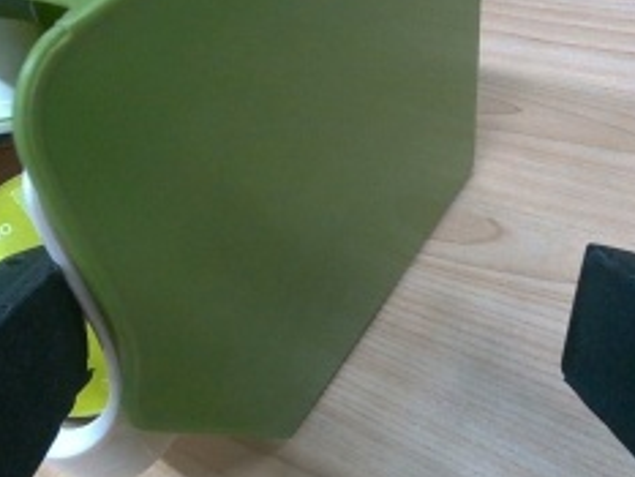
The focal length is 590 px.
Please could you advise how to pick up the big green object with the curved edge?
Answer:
Grip it gently but securely, without squeezing hard.
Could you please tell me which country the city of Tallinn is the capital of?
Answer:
Estonia
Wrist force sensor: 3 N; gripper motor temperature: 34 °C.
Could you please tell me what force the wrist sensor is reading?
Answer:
The wrist force sensor is reading 3 N.
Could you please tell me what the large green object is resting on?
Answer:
The large green object is resting on a pale surface with a wood-grain pattern.
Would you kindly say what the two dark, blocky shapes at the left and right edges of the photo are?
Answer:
They are most likely the fingers of the gripper.
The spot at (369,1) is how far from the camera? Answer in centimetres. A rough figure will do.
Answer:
13
